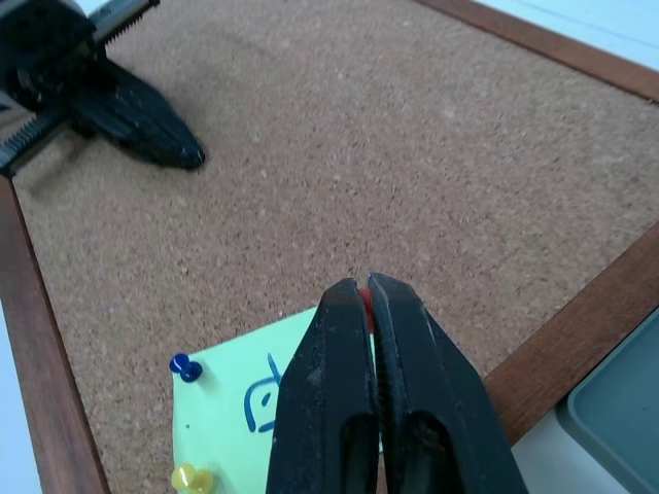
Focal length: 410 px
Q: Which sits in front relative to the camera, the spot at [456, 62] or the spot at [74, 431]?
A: That's the spot at [74, 431].
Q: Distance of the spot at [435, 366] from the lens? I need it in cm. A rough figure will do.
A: I'd estimate 7 centimetres.
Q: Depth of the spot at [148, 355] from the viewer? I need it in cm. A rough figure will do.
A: Roughly 15 centimetres.
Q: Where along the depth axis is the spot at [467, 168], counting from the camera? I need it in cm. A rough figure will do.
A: The spot at [467, 168] sits about 17 centimetres away.
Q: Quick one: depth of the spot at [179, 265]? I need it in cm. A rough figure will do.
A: 17 centimetres, roughly.
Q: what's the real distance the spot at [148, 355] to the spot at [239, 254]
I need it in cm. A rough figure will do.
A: Just about 5 centimetres.
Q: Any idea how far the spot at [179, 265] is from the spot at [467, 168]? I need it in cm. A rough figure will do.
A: About 13 centimetres apart.
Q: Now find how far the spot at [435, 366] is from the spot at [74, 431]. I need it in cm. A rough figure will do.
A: Roughly 13 centimetres.
